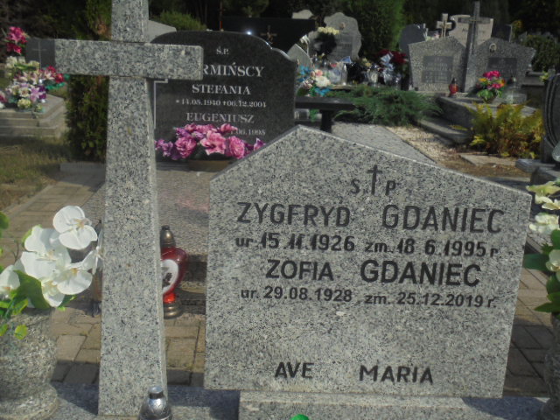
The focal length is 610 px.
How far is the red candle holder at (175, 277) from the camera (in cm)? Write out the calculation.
Edge pixels: (168, 225), (172, 318)
Physical span ~ 38.3 cm
Span in the image = sqrt((172 - 168)**2 + (318 - 225)**2) = 93 px
Distance from the camera = focal length * physical span / span in the image = 610 * 38.3 / 93 = 251.2 cm
